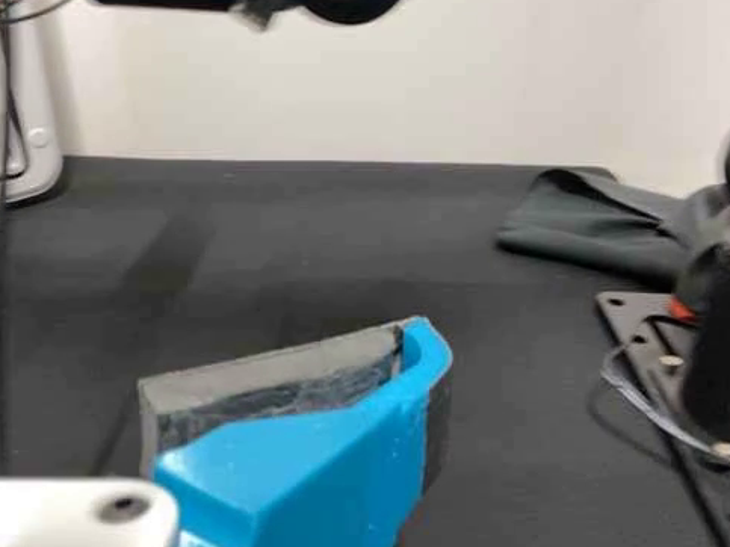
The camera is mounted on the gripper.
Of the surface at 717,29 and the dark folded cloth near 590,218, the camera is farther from the surface at 717,29.
